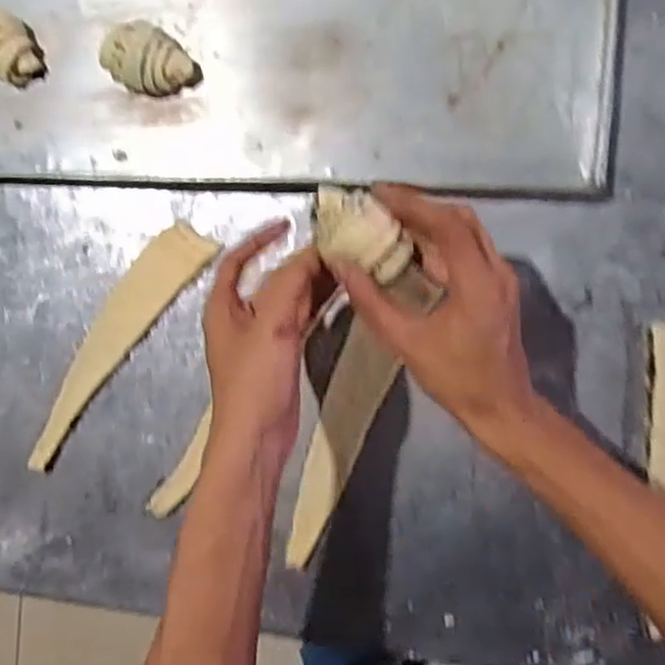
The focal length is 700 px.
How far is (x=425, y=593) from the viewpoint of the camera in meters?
0.581

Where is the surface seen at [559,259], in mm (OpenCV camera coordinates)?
(169, -57, 541)

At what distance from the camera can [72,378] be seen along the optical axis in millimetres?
577

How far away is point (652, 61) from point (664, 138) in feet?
0.191

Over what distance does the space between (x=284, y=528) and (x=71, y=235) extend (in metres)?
0.297

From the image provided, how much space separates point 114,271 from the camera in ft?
1.874

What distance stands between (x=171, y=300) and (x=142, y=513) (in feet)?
0.580

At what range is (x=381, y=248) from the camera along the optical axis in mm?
421

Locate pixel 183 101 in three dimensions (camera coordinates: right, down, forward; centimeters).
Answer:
(-12.2, -19.0, 54.8)

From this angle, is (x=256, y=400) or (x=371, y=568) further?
(x=371, y=568)

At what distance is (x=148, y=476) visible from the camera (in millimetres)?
581

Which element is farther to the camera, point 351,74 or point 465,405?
point 351,74

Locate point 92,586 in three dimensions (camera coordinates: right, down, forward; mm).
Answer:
(-203, 212, 597)

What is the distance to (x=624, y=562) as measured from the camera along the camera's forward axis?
39.0cm

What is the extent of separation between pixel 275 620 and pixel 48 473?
0.222m

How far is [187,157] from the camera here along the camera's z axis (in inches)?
21.73

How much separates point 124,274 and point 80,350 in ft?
0.242

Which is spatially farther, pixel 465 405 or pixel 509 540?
pixel 509 540

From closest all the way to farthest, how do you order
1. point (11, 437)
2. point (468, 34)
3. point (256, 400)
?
point (256, 400), point (468, 34), point (11, 437)

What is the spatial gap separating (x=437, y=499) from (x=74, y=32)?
1.580ft

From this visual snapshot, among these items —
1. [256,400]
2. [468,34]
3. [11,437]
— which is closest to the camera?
[256,400]

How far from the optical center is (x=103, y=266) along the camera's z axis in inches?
22.49

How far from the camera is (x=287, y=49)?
53.9 centimetres
